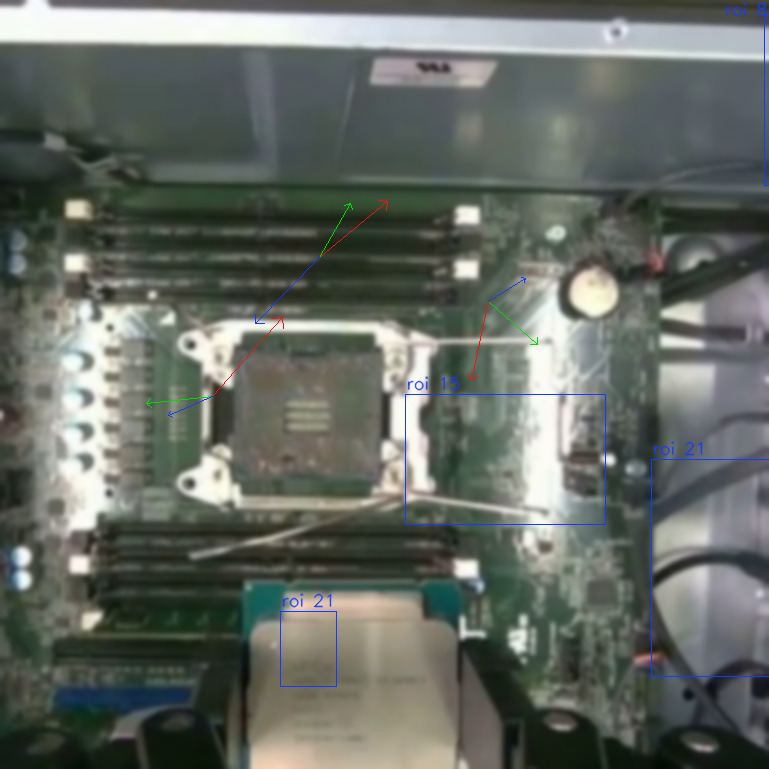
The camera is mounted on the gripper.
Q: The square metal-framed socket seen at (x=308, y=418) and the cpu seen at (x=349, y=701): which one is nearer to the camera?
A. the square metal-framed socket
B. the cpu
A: B
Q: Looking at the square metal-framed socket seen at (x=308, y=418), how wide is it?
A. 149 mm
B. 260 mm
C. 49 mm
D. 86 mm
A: D
